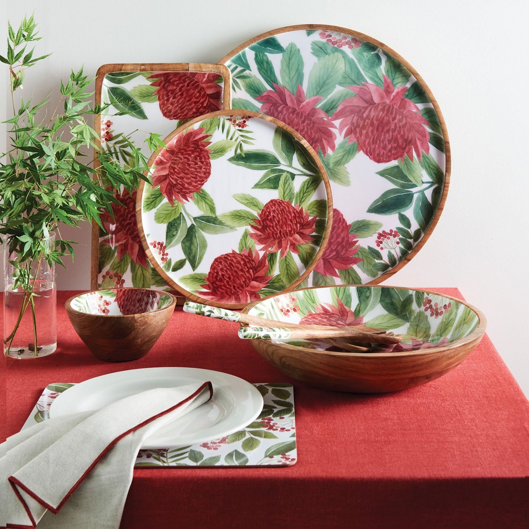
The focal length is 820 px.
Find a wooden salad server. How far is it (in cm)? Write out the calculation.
Position in the image: (263, 321)
Edges: (183, 309), (385, 332)
Size in pixels = √((385 − 183)² + (332 − 309)²) = 203 px
Actual size ≈ 26.0 cm
Depth = focal length × actual size / size in pixels = 820 × 26.0 / 203 = 105.0 cm
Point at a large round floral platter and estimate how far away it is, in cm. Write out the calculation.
Position in the image: (355, 138)
Edges: (293, 26), (414, 253)
Size in pixels = √((414 − 293)² + (253 − 26)²) = 257 px
Actual size ≈ 46.0 cm
Depth = focal length × actual size / size in pixels = 820 × 46.0 / 257 = 146.8 cm
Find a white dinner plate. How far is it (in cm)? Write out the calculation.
Position in the image: (183, 429)
Edges: (60, 394), (261, 410)
Size in pixels = √((261 − 60)² + (410 − 394)²) = 202 px
Actual size ≈ 25.5 cm
Depth = focal length × actual size / size in pixels = 820 × 25.5 / 202 = 103.5 cm
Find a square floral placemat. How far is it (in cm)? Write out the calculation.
Position in the image: (227, 448)
Edges: (22, 427), (295, 437)
Size in pixels = √((295 − 22)² + (437 − 427)²) = 273 px
Actual size ≈ 32.0 cm
Depth = focal length × actual size / size in pixels = 820 × 32.0 / 273 = 96.1 cm
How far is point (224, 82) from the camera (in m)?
1.427
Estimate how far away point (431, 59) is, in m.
1.488
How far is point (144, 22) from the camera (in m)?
1.485
